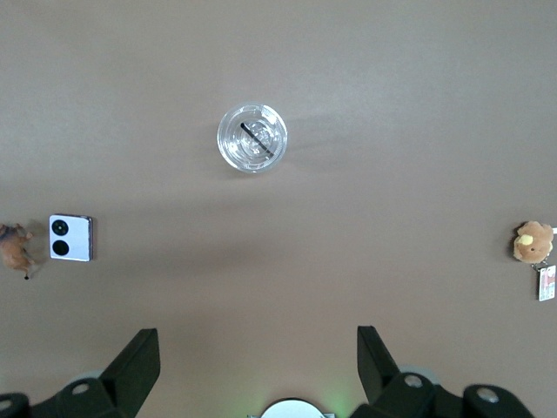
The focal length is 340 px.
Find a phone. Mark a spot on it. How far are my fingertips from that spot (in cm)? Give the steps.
Where the fingertips would meet: pixel (258, 333), depth ≈ 16.4 cm
Phone: pixel (70, 230), depth ≈ 63.3 cm
Ahead = object depth − fingertip depth = 63.3 − 16.4 = 46.9 cm
Right of the fingertips ≈ -38.7 cm
Down from the fingertips ≈ -2.2 cm
Distance = √(ahead² + right² + down²) = √(46.9² + (-38.7)² + (-2.2)²) = 60.8 cm
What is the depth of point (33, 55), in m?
0.591
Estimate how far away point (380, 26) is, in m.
0.571
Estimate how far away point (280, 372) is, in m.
0.698
